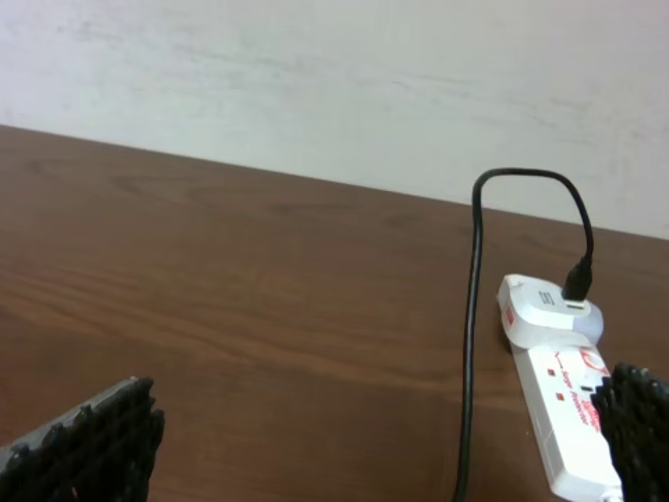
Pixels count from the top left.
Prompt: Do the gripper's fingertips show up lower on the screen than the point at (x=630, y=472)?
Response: No.

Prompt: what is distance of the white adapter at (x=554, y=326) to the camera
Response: I'd estimate 0.328 meters.

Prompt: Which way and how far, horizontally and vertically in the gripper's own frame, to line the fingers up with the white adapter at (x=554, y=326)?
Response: The gripper should go 0.136 meters to the right and 0.117 meters down.

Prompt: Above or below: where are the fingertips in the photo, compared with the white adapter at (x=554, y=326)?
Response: The fingertips appear below the white adapter at (x=554, y=326) in the photo.

